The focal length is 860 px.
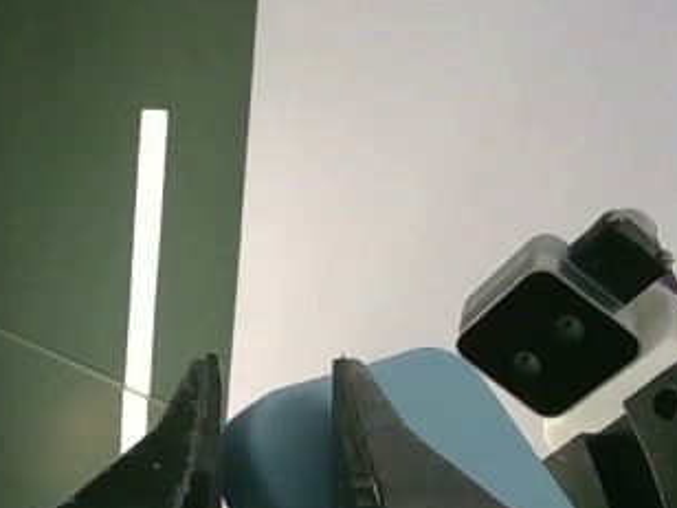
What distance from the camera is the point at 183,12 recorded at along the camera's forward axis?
1.23 m

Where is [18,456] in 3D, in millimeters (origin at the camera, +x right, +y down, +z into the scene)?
(-617, 390, 1614)

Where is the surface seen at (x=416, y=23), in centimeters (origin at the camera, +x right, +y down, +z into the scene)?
(7.0, -20.8, 78.7)

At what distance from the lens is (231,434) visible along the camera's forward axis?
0.453ft

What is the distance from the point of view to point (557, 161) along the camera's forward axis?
2.393 ft

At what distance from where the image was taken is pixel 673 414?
21.3 cm

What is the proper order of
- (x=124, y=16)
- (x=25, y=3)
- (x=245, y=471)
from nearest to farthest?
1. (x=245, y=471)
2. (x=124, y=16)
3. (x=25, y=3)

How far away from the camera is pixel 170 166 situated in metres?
1.27

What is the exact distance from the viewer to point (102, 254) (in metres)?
1.39

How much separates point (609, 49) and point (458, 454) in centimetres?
59.8

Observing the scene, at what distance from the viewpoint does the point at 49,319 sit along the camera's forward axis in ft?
4.92

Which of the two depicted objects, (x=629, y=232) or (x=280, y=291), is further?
(x=280, y=291)

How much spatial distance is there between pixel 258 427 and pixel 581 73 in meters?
0.63

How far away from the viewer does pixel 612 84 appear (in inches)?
27.38

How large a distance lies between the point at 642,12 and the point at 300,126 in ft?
1.13

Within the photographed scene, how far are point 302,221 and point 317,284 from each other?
0.222 ft

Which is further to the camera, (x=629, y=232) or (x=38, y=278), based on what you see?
(x=38, y=278)

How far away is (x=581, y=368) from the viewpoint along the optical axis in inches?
10.06

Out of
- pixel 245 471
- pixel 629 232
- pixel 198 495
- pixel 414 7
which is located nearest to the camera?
pixel 198 495

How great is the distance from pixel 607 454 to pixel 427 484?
0.494ft

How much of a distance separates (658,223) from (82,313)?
102.6cm

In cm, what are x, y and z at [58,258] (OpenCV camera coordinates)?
(-48.4, 0.8, 146.1)

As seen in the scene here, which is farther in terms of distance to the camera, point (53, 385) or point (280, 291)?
point (53, 385)
